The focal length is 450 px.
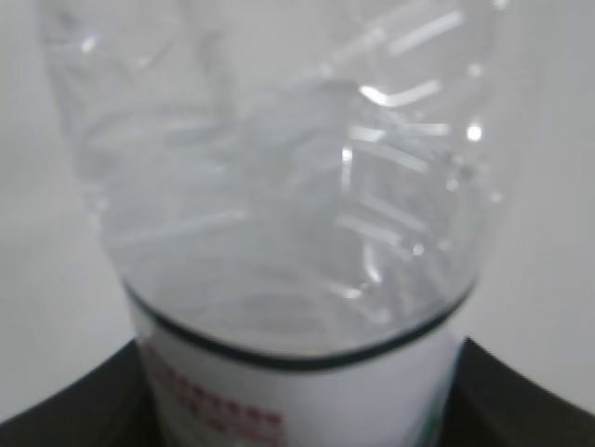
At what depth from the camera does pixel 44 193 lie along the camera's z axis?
0.254 meters

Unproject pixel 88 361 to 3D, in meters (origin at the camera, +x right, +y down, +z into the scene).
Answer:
(-0.115, 0.085, 0.252)

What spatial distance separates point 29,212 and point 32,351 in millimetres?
71

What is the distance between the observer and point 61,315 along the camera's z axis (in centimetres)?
24.3

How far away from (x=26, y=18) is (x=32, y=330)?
0.180m

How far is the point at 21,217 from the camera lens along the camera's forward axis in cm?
23.8

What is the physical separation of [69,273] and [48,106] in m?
0.099

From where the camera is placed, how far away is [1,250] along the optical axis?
0.729 feet

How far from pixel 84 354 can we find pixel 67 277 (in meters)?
0.043

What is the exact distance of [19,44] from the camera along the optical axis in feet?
0.858

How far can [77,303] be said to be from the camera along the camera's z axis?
25.4cm

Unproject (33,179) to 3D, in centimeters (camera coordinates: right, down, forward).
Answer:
(-14.5, -1.5, 25.0)

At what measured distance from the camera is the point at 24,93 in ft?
0.843

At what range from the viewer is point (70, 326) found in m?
0.246

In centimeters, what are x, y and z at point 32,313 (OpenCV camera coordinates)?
(-13.2, 5.3, 22.7)

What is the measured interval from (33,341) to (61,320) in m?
0.019

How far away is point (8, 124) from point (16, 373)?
12.7cm

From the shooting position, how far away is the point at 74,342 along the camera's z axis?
246 mm
